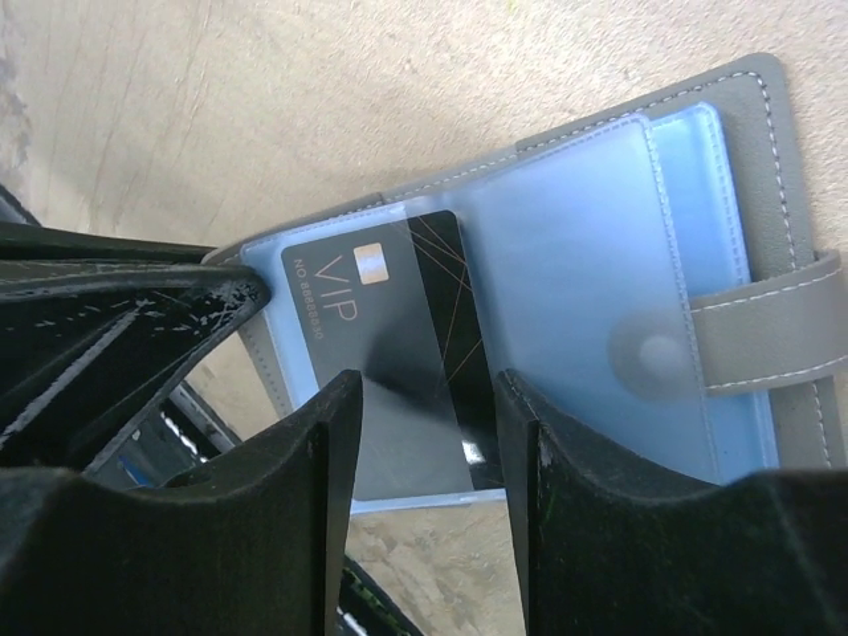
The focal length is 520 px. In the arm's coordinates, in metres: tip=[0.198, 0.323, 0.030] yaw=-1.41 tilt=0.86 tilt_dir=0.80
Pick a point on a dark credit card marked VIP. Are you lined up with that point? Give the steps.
Dark credit card marked VIP: at (378, 318)
Spot straight below the gripper: (432, 378)
Gap right in the picture ≈ -0.016 m
Gap up in the picture ≈ 0.017 m
Picture right, in the arm's axes = (cos(yaw), sin(yaw)) = (cos(-1.41), sin(-1.41)) = (0.160, -0.987)
Picture up, in the arm's axes = (-sin(yaw), cos(yaw)) = (0.987, 0.160)
Move = gap right × picture right + gap up × picture up = -0.016 × (0.160, -0.987) + 0.017 × (0.987, 0.160) = (0.014, 0.019) m
Goal = tip + move = (0.198, 0.323) + (0.014, 0.019) = (0.212, 0.342) m
Length of the move = √(0.014² + 0.019²) = 0.024 m
Lined up (within 0.02 m)? 0.024 ≥ 0.02, so no
